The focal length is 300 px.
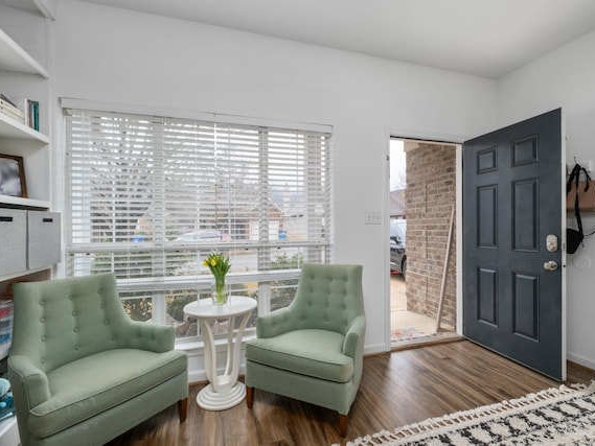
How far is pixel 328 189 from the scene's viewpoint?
2696 millimetres

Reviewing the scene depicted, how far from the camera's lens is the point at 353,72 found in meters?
2.73

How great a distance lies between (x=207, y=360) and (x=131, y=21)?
2.54m

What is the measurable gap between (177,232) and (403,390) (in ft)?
6.77

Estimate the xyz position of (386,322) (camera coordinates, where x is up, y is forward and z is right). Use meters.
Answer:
(-0.94, 2.78, 0.84)

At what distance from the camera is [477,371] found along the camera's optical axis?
239 centimetres

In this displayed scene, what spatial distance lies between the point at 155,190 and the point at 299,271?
4.37ft

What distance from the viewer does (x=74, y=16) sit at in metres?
2.14

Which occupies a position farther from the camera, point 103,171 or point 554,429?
point 103,171

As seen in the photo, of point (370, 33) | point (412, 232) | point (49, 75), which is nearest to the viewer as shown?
point (49, 75)

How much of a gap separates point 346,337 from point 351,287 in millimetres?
509

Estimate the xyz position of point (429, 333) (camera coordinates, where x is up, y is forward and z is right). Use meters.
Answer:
(-1.26, 3.32, 1.50)

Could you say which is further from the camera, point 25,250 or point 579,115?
point 579,115

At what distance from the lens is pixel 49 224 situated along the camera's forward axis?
1907 millimetres

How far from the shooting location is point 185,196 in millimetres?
2360

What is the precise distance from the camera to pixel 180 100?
7.66ft

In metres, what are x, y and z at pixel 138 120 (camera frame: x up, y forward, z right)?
(0.78, 2.28, -1.20)

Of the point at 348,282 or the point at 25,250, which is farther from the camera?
the point at 348,282

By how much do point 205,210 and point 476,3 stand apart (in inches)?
98.9

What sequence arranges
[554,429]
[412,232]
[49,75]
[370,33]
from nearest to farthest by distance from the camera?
[554,429] → [49,75] → [370,33] → [412,232]

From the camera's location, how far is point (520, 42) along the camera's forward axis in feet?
8.30

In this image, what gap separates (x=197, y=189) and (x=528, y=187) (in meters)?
2.71

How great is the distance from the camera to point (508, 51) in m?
2.68
